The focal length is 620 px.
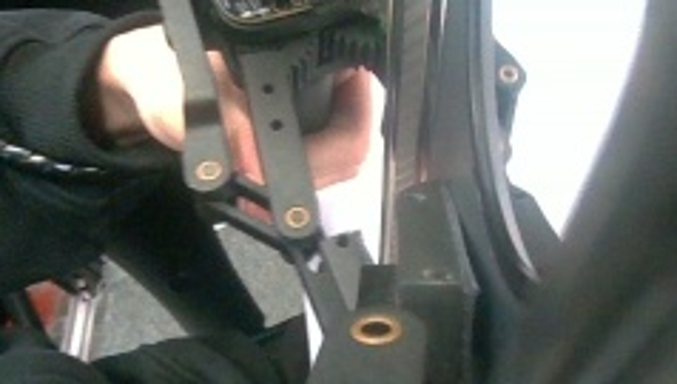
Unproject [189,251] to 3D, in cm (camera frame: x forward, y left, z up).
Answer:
(45.4, 10.5, -4.3)

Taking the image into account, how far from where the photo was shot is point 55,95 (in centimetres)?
25.1

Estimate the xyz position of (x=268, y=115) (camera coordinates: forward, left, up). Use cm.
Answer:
(15.5, 1.7, 1.9)

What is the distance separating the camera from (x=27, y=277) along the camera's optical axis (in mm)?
313

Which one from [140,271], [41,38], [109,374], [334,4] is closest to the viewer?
[334,4]

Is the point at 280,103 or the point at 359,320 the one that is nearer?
the point at 359,320

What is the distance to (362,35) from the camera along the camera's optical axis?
6.37 inches

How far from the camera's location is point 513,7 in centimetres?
35.3

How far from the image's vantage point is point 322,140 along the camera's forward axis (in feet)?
0.726

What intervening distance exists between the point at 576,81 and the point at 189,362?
0.242 metres

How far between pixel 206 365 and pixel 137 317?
1.036m

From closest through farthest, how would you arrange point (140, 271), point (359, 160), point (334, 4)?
point (334, 4) → point (359, 160) → point (140, 271)

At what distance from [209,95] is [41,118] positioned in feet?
0.431

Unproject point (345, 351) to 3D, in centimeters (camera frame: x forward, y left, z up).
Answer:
(6.6, -0.1, -1.7)

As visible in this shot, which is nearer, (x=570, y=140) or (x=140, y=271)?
(x=570, y=140)

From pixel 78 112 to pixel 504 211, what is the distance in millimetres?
205

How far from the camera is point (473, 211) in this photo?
0.095 metres

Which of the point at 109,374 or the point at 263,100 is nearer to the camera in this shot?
the point at 263,100

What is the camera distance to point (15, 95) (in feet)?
0.851

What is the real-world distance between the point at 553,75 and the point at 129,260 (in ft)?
1.015

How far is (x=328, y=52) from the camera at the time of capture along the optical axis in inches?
6.49

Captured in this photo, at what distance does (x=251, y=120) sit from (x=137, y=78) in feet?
0.317

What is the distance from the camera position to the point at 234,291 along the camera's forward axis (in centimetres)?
50.0
